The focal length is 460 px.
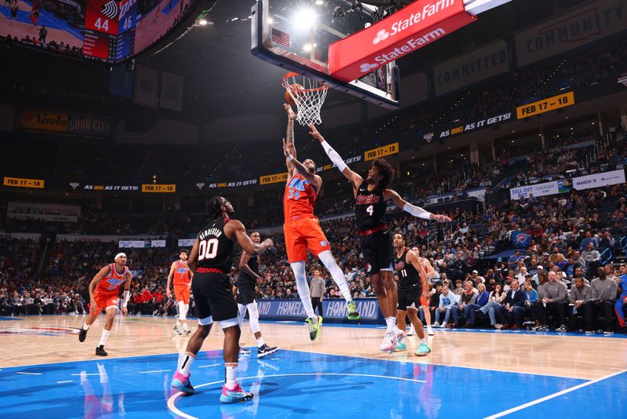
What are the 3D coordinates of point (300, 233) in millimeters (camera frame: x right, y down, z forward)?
(-174, 322, 6215)

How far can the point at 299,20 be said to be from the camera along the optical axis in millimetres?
8266

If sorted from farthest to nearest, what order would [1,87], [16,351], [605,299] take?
1. [1,87]
2. [605,299]
3. [16,351]

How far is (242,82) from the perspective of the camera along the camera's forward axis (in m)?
35.4

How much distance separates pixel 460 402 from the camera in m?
3.78

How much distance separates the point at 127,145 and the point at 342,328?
31332 mm

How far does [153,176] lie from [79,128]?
674 centimetres

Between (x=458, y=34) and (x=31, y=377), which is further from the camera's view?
(x=458, y=34)

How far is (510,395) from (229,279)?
2760mm

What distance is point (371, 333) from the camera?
11289mm

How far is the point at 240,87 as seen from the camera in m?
36.1

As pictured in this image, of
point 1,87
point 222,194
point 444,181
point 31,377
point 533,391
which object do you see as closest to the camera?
point 533,391

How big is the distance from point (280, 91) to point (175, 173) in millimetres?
11663

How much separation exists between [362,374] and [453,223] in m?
18.2

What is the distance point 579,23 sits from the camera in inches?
976

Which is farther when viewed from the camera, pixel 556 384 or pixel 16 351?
pixel 16 351

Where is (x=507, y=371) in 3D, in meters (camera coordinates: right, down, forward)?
(2.19, 1.83, 5.22)

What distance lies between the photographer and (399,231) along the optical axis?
22.7 meters

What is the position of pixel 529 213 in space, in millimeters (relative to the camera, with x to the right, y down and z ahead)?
(9028, 147, 19297)

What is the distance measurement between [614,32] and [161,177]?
3256 centimetres

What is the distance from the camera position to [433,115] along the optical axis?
3005 centimetres

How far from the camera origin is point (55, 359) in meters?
7.03

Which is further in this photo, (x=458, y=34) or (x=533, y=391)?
(x=458, y=34)
